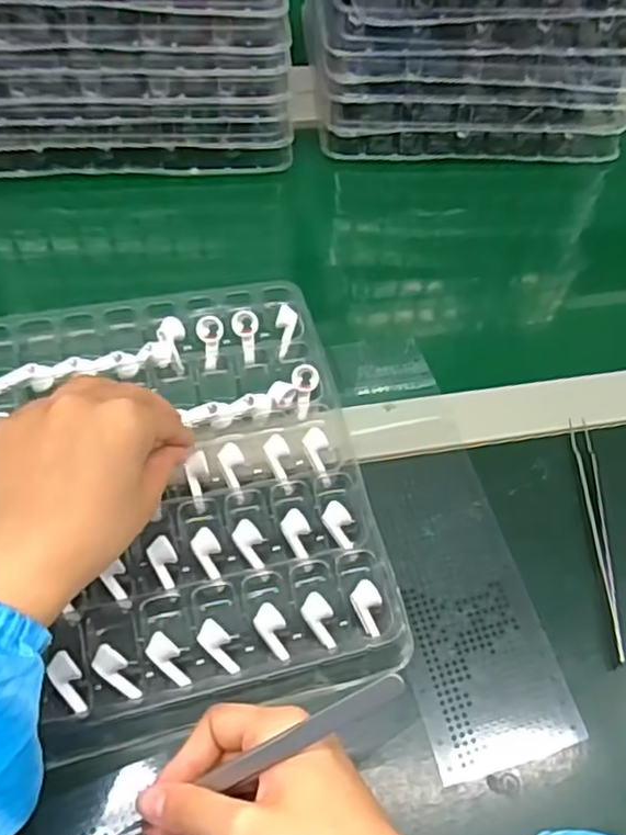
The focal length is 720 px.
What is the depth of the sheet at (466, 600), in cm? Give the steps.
Edges: (412, 457), (514, 769)
Real span ≈ 19.0 cm
Span in the image = √((514 − 412)² + (769 − 457)²) = 328 px
Distance from the camera = focal length × real span / span in the image = 720 × 19.0 / 328 = 41.7 cm
